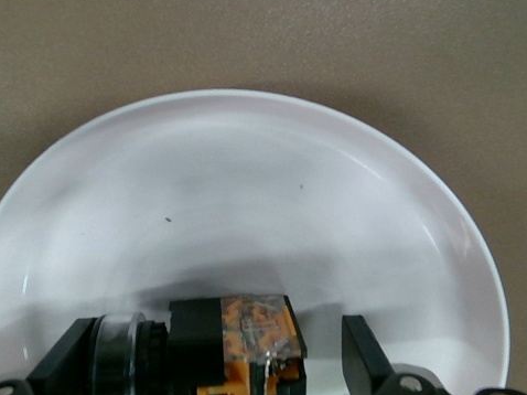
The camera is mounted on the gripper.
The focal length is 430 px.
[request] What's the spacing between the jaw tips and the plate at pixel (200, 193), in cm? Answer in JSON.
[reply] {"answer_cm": 5.4}
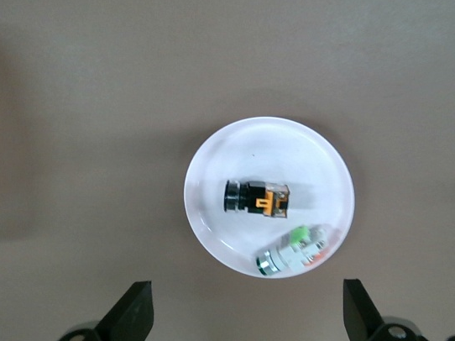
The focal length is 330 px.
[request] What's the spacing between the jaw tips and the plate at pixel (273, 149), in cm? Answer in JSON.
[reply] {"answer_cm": 20.6}
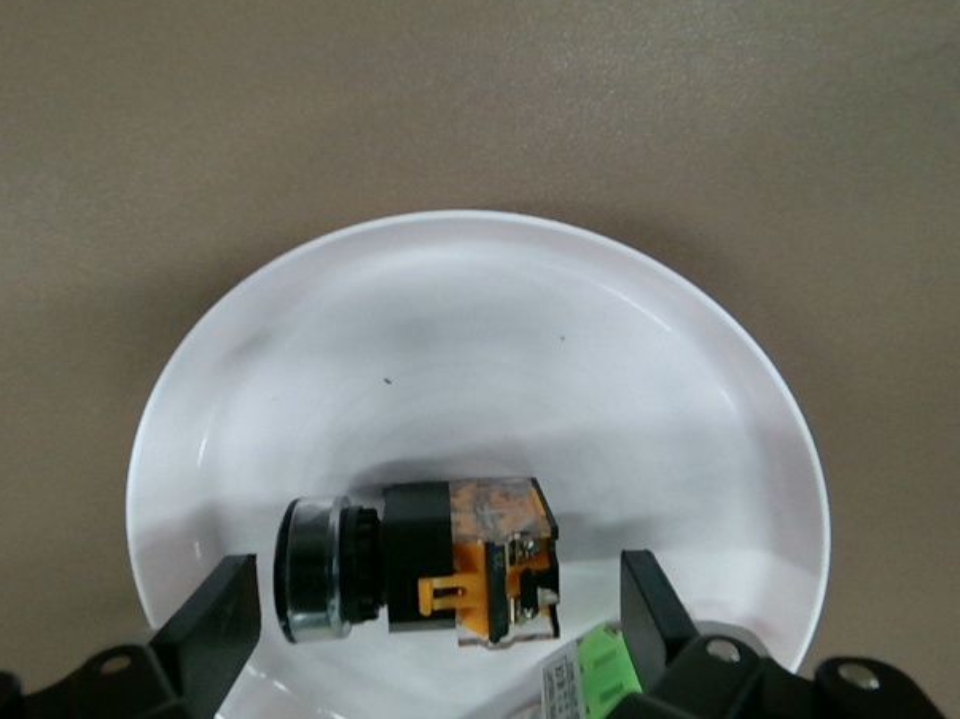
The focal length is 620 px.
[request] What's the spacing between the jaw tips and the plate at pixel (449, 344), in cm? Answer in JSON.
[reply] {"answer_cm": 5.9}
